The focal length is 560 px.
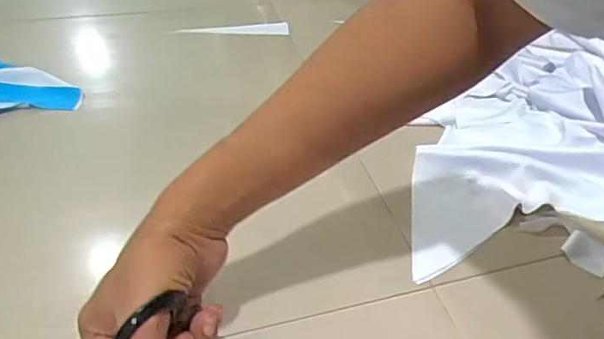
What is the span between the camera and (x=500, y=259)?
51.1 centimetres

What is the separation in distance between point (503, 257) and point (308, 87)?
27.3cm

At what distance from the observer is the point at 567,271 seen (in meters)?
0.506

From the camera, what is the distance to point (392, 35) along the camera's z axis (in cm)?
35.6

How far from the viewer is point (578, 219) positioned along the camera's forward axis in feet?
1.818

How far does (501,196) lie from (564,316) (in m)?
0.146

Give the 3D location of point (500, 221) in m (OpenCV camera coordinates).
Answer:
(0.198, 0.052, 0.550)

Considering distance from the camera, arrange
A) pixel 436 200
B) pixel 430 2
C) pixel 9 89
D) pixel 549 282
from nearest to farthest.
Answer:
pixel 430 2 → pixel 549 282 → pixel 436 200 → pixel 9 89

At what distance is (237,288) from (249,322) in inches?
1.79

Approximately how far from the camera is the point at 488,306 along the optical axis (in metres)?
0.473

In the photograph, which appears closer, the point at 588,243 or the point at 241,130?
the point at 241,130

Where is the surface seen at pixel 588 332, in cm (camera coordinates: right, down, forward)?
(23.8, 13.6, 45.4)

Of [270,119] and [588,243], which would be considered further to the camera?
[588,243]

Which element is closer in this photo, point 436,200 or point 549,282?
point 549,282

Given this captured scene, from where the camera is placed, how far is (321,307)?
1.527ft

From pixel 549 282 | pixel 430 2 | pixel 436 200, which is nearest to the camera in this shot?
pixel 430 2

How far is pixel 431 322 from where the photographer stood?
459 mm

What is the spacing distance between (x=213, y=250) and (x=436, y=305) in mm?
203

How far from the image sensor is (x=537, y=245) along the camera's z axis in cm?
52.6

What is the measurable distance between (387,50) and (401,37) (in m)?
0.012

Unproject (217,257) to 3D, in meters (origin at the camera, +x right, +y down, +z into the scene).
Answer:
(-0.058, 0.060, 0.389)

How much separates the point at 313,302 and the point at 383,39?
228mm

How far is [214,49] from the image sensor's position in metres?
0.824
